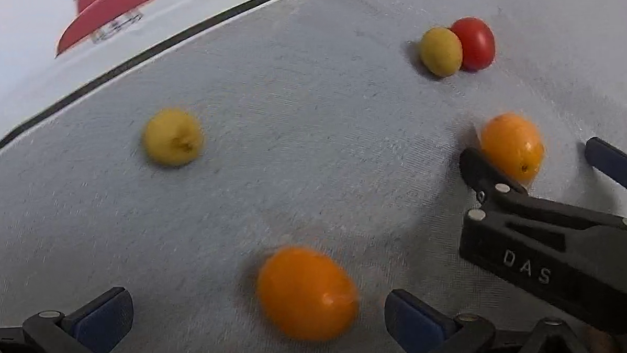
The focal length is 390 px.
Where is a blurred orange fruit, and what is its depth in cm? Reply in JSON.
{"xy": [308, 293], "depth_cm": 13.4}
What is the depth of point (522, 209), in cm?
13.1
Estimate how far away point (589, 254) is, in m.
0.099
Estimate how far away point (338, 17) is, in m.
0.207
